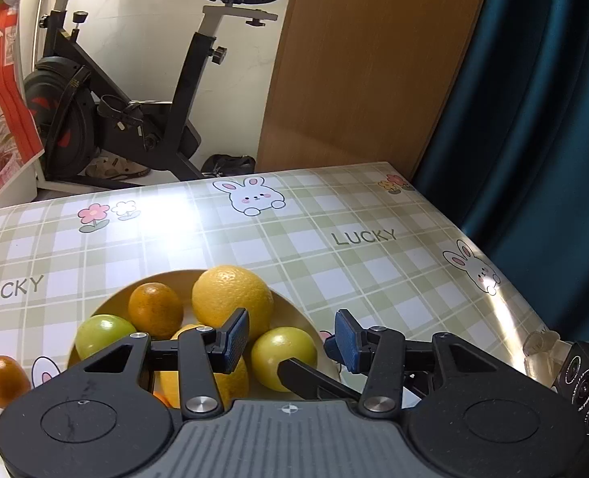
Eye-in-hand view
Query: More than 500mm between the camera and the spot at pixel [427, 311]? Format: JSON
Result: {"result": false}
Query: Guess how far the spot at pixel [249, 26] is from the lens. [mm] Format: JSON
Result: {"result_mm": 852}
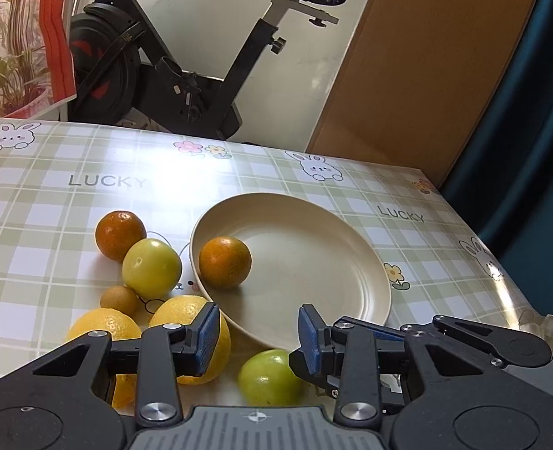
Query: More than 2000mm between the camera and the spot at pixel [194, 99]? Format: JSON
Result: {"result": false}
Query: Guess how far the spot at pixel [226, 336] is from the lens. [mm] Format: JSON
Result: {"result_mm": 204}
